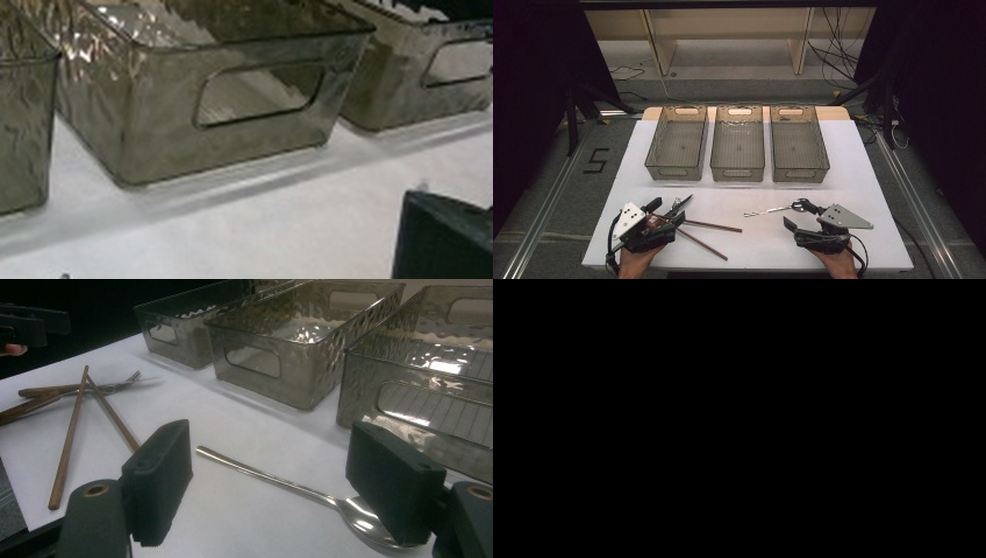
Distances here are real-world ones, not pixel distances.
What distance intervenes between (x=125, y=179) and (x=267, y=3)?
182 millimetres

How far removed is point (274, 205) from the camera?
0.299 meters

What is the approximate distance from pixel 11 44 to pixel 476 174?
290 mm

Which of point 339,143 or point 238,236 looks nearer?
point 238,236

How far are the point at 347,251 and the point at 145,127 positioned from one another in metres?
0.113

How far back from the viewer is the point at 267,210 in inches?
11.52

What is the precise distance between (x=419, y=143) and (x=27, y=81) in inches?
10.93

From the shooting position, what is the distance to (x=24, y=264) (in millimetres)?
215

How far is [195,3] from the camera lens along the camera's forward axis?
0.471m

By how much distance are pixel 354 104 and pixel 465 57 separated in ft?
0.272

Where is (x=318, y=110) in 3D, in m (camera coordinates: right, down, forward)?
(0.040, -0.016, 0.339)

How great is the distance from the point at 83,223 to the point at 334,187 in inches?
5.79

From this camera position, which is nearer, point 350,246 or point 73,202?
point 73,202

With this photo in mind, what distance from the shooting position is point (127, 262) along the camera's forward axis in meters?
0.234

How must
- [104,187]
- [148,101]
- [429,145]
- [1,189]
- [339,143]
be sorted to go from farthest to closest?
[429,145]
[339,143]
[104,187]
[148,101]
[1,189]

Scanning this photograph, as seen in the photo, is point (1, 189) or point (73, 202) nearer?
point (1, 189)

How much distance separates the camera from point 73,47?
28.9 centimetres

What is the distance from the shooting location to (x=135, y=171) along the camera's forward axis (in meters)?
0.272

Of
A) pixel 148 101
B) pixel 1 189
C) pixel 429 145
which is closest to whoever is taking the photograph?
pixel 1 189

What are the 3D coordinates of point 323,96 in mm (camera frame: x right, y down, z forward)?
(42, -23, 335)

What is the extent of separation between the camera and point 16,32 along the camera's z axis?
0.813 ft

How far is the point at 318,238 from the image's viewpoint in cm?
28.3

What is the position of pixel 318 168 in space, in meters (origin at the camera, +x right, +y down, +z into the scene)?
(0.041, 0.018, 0.342)
